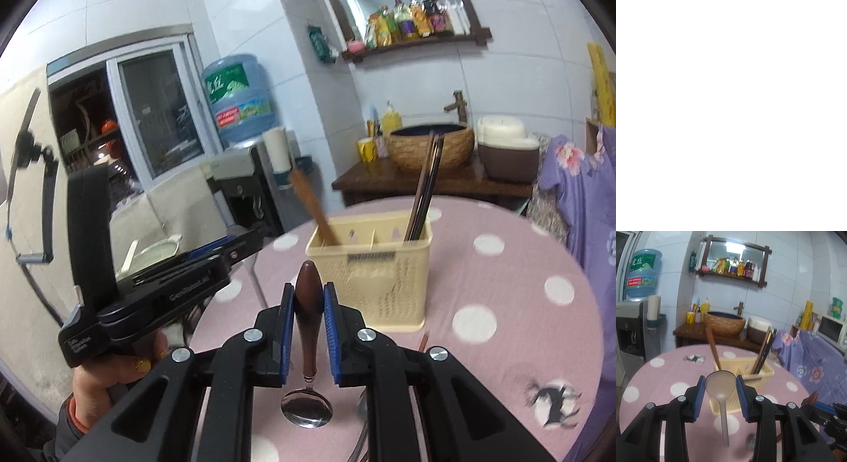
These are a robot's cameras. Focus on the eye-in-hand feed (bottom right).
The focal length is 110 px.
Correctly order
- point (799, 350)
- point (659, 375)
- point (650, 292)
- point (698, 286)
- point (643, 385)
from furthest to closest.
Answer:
point (698, 286), point (799, 350), point (650, 292), point (659, 375), point (643, 385)

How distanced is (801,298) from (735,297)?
89.9cm

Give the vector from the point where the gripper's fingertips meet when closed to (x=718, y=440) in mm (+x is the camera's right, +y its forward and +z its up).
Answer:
(-12, 64, -193)

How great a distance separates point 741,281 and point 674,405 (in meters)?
1.251

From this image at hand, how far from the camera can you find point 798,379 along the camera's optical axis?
0.858 meters

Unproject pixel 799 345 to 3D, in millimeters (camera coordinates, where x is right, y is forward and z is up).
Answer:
(651, 901, 11)

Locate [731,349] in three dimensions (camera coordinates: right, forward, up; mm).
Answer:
(2, 683, -17)

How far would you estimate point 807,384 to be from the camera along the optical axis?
29.91 inches

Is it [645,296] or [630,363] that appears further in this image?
[630,363]

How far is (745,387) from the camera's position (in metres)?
0.092

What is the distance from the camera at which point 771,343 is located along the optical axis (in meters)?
0.296

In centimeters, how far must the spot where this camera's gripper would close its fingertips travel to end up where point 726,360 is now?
13.9

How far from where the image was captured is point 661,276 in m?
0.619

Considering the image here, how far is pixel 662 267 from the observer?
578 mm

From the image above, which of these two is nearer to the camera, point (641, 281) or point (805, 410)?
point (805, 410)

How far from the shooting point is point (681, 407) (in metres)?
0.062

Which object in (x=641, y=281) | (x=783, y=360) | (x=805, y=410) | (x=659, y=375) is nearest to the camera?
(x=805, y=410)

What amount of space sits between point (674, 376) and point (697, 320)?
810mm

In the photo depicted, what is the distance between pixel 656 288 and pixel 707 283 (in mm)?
562

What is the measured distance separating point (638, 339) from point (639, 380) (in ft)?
1.506

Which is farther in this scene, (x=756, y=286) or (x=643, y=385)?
(x=756, y=286)

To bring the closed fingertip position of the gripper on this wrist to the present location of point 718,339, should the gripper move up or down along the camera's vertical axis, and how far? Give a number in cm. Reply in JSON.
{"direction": "up", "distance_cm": 9.3}

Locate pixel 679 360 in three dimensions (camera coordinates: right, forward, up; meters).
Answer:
(-0.237, 0.455, -0.063)

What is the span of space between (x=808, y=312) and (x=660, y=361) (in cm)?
142.8

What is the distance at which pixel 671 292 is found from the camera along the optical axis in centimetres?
69.2

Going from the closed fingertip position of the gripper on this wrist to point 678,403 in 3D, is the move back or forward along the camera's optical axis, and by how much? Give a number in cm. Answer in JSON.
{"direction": "back", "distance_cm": 6.6}

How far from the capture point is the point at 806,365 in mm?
882
